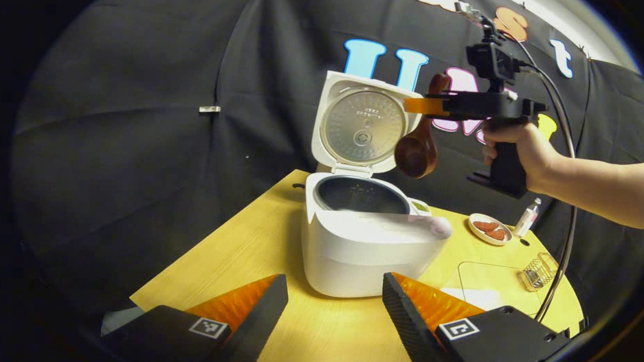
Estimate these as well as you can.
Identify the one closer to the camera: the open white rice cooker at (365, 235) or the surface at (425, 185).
the open white rice cooker at (365, 235)

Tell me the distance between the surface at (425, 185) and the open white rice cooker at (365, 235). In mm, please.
706 millimetres

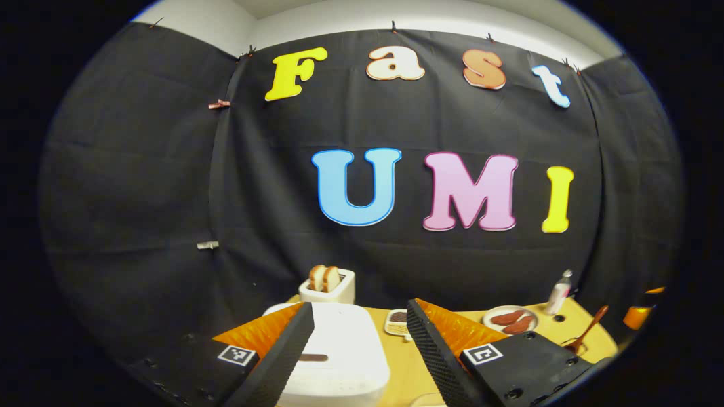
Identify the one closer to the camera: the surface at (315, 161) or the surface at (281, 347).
the surface at (281, 347)

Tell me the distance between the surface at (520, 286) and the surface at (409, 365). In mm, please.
584 millimetres

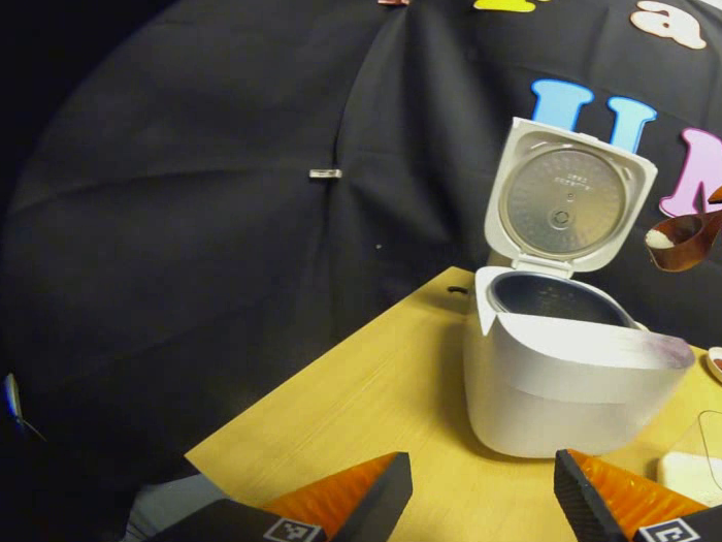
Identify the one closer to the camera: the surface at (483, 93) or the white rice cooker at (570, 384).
the white rice cooker at (570, 384)

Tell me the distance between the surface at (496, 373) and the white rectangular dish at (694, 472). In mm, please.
348 millimetres

